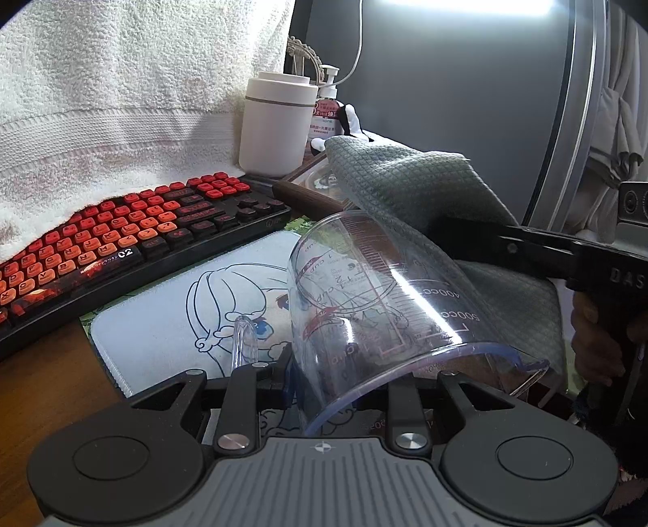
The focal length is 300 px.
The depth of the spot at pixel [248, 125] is 33.9 cm.
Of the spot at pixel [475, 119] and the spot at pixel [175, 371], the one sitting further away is the spot at pixel [475, 119].
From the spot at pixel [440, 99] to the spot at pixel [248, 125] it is 31.4 cm.
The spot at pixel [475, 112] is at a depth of 38.3 cm.
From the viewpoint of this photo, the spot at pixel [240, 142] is 37.0 cm away.
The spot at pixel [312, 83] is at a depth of 43.3 cm.
